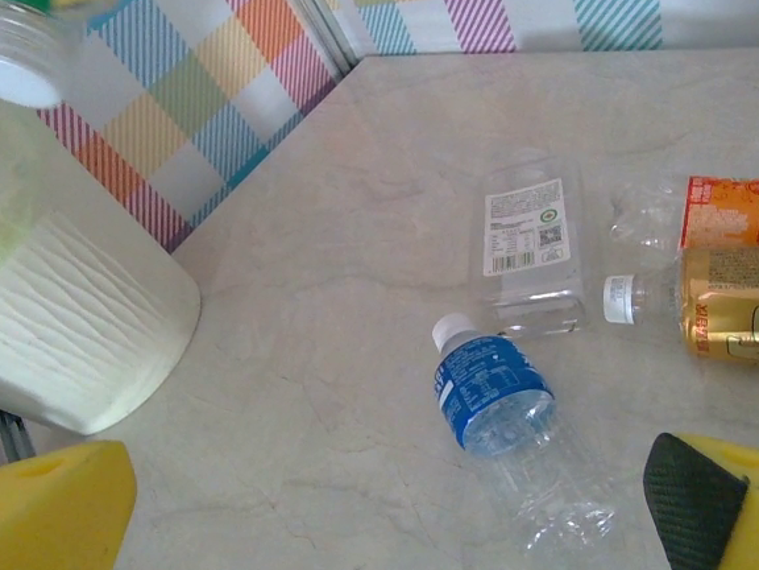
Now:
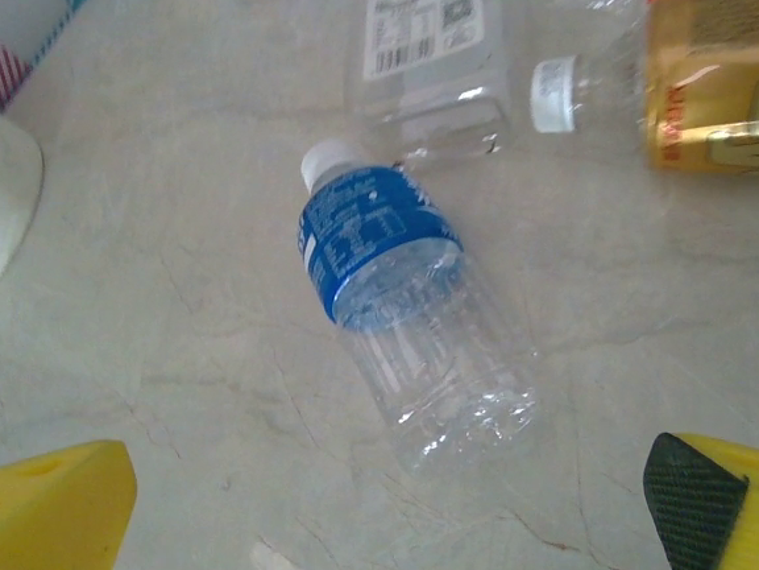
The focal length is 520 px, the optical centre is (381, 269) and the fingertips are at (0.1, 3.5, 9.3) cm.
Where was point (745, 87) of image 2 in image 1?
[747, 311]
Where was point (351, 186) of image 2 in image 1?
[479, 349]
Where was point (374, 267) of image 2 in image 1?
[498, 406]
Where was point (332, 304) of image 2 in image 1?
[463, 430]
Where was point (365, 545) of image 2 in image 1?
out of view
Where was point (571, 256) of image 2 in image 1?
[633, 412]
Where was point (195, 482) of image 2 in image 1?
[328, 569]
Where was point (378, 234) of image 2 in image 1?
[501, 383]
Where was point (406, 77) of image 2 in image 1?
[514, 277]
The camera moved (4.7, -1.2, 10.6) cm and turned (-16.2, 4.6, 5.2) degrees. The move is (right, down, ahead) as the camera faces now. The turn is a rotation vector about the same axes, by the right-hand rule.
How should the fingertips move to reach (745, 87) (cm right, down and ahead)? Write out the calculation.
Match in image 1: (747, 311)
Lens distortion: small
Corrected for the turn = (747, 311) rotated by (16.2, -4.6, -5.2) degrees = (692, 133)
Shift in x = 692 − 745 = -53 px
Pixels from centre = 692 − 381 = 311 px
Depth = (focal length × move right − pixels from centre × move ahead) ÷ shift = (520 × 4.7 − 311 × 10.6) ÷ (-53) = (2444 − 3296.6) ÷ (-53) = -852.6 ÷ (-53) = 16.1 cm
Right of the camera ≈ 11.4 cm
Down from the camera ≈ -5.7 cm
From the fingertips = (right, down, depth) − fingertips = (11.4, -5.7, 16.1) − (0.1, 3.5, 9.3) = (11.3, -9.2, 6.8) cm
Between the fingers? no
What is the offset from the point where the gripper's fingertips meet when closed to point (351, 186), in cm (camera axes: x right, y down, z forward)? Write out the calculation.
Match in image 1: (479, 349)
Lens distortion: small
Corrected for the turn = (479, 349) rotated by (16.2, -4.6, -5.2) degrees = (436, 194)
Shift in x = 436 − 351 = 85 px
Pixels from centre = 436 − 381 = 55 px
Depth = (focal length × move right − pixels from centre × move ahead) ÷ shift = (520 × 4.7 − 55 × 10.6) ÷ 85 = (2444 − 583) ÷ 85 = 1861 ÷ 85 = 21.9 cm
Right of the camera = (x − centre x) × depth ÷ focal length = (351 − 381) × 21.9 ÷ 520 = -1.3 cm
Down from the camera = (y − centre y) × depth ÷ focal length = (186 − 269) × 21.9 ÷ 520 = -3.5 cm
From the fingertips = (right, down, depth) − fingertips = (-1.3, -3.5, 21.9) − (0.1, 3.5, 9.3) = (-1.4, -7.0, 12.6) cm
Between the fingers? no
